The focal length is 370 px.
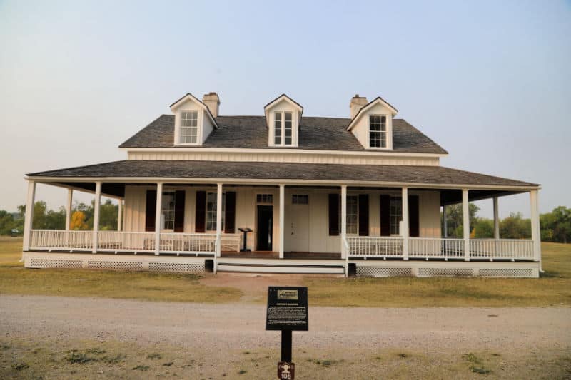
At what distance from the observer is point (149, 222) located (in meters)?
16.5

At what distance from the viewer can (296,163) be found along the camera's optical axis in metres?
17.5

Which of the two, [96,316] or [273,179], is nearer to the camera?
[96,316]

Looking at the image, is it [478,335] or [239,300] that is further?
[239,300]

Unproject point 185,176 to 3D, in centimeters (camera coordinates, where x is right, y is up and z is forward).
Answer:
(-390, 53, 1453)

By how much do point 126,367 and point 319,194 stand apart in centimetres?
1258

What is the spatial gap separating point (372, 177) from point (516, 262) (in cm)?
646

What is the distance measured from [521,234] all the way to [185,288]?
44.5 meters

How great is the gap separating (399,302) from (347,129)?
1254cm

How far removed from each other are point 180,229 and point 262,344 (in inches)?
438

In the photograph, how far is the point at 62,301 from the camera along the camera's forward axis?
29.9 ft

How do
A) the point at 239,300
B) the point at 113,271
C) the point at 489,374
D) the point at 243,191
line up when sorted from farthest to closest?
the point at 243,191 → the point at 113,271 → the point at 239,300 → the point at 489,374

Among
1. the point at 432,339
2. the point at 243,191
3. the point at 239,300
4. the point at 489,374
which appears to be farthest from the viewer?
the point at 243,191

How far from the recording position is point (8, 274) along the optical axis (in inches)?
520

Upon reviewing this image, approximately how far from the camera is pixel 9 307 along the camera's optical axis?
27.2ft

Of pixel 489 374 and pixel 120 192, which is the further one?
pixel 120 192

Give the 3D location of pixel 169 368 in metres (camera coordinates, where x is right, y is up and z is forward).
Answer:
(-1.57, -2.42, 5.02)

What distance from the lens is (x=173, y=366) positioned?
5090 millimetres

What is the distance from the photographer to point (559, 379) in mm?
4926

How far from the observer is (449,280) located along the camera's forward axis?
43.8 ft

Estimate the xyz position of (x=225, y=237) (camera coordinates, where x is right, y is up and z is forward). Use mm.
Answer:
(-2591, -2048, 16109)

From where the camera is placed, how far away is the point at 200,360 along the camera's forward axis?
531 centimetres

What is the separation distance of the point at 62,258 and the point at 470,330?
14.5 meters
